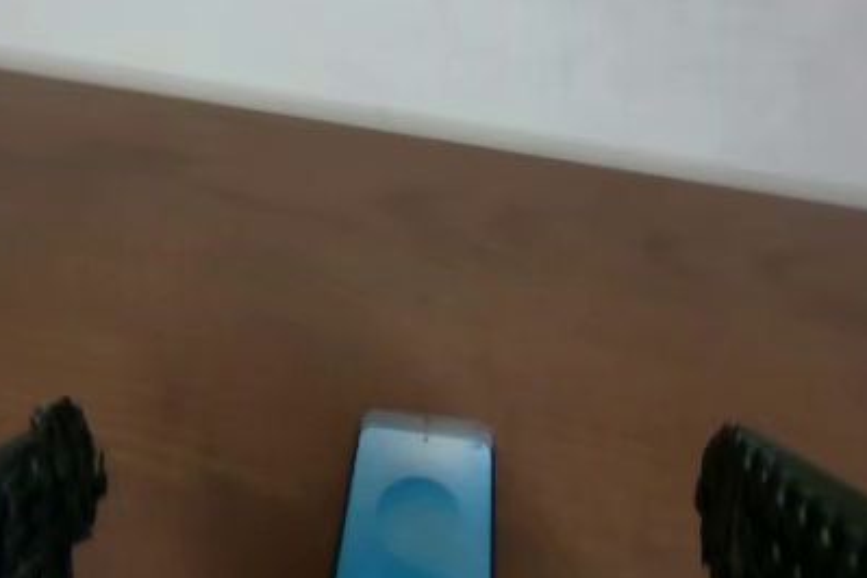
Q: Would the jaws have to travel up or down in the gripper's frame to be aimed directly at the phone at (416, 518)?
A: down
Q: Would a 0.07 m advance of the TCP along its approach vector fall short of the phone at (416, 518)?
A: yes
